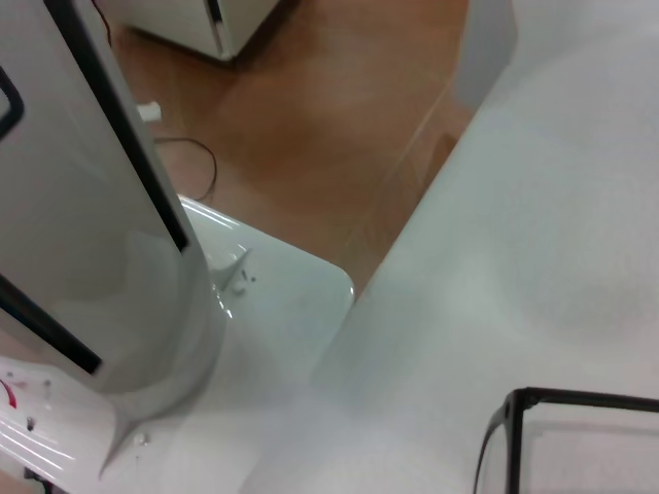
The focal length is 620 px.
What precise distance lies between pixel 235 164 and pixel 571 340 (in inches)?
44.20

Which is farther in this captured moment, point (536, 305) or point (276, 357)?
point (276, 357)

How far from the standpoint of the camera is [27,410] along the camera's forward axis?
83.3cm

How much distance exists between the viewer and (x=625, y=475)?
9.32 inches

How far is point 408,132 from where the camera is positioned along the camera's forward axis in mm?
1352

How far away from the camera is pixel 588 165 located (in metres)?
0.291

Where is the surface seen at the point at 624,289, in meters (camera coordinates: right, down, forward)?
(0.123, 0.017, 0.268)

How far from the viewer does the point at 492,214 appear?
279mm

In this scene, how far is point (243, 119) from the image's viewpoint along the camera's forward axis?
1364mm

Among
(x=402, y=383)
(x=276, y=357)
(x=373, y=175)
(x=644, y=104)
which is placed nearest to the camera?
(x=402, y=383)

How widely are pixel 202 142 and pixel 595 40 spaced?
43.57 inches

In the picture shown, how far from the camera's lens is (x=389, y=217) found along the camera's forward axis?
4.139 feet

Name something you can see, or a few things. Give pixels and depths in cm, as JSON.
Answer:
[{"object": "brown floor", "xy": [308, 122], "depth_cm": 136.0}]

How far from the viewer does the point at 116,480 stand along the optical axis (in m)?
0.796

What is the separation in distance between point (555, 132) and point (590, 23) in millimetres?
72

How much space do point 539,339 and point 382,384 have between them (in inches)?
2.70

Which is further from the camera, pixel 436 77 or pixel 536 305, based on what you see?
pixel 436 77

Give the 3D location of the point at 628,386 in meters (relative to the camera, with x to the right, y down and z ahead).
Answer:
(0.116, 0.055, 0.251)
